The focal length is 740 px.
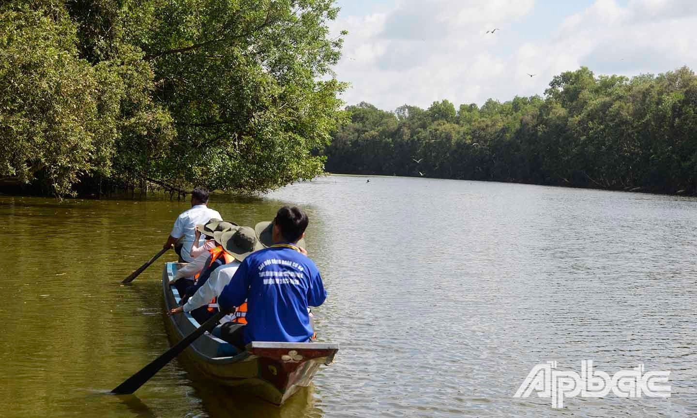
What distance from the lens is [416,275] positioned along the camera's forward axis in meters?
16.9

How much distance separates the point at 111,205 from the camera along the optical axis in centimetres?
3023

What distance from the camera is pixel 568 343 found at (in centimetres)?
1107

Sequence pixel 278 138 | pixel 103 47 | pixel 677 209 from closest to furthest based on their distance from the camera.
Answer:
1. pixel 103 47
2. pixel 278 138
3. pixel 677 209

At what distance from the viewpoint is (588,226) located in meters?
32.5

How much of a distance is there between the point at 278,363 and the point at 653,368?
5.68 m

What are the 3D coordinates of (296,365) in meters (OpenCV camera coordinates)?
(-0.48, 1.44, 6.80)

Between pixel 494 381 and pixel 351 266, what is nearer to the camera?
pixel 494 381

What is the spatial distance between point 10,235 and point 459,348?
13599mm

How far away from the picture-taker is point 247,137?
3562cm

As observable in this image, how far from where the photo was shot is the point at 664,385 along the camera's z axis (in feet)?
30.0

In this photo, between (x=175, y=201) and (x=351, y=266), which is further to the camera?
(x=175, y=201)

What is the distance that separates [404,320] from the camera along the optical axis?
12.1 meters

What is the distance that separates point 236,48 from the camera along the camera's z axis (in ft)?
106

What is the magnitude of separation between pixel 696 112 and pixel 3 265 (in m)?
76.2

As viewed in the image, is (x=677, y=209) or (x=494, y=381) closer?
(x=494, y=381)

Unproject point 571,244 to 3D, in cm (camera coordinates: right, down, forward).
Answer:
(759, 121, 2508)

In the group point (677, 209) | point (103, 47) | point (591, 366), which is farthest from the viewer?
point (677, 209)

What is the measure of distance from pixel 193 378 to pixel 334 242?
14.1m

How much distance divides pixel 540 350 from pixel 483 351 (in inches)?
34.9

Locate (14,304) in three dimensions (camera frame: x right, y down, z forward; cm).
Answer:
(-517, 147, 1142)

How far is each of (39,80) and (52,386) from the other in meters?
15.4

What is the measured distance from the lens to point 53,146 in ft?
74.0
